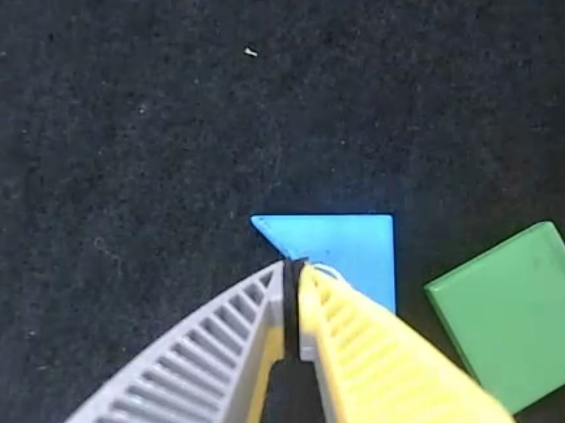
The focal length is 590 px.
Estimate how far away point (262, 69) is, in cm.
15.2
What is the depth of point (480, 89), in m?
0.15
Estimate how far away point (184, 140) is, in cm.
14.9
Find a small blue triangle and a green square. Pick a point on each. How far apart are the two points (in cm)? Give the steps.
Small blue triangle: at (354, 243), depth ~ 14.1 cm
Green square: at (519, 311), depth ~ 14.1 cm
Difference in the image plane ~ 4.2 cm
Depth difference = 14.1 - 14.1 = 0.0 cm
Straight-line distance = sqrt(difference in the image plane**2 + depth difference**2) = sqrt(4.2**2 + 0.0**2) = 4.2 cm
